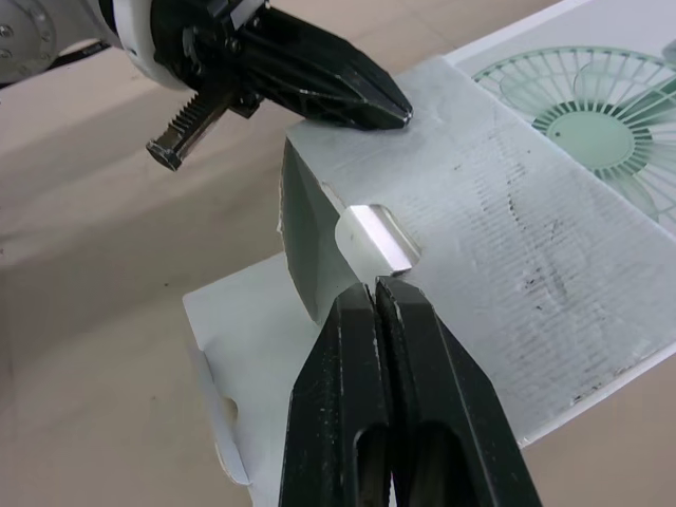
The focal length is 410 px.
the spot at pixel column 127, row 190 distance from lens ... 30 cm
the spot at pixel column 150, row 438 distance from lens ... 21 cm
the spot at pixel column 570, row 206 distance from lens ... 14 cm
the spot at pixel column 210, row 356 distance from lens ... 22 cm
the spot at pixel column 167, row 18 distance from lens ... 16 cm
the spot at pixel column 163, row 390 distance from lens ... 22 cm
